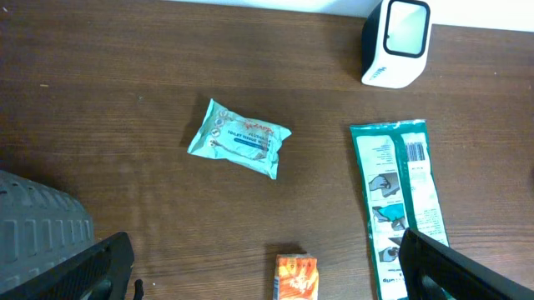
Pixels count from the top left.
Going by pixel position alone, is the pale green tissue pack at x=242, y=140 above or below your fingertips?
Above
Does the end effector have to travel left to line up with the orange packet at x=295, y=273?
No
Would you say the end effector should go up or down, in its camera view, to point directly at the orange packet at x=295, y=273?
Down
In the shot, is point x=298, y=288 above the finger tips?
No
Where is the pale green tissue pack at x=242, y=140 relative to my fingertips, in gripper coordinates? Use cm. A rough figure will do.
Left 4 centimetres, down 8 centimetres, forward 27 centimetres
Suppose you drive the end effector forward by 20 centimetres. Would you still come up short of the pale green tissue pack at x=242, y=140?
Yes
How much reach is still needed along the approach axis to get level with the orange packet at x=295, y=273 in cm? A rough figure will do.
Approximately 18 centimetres
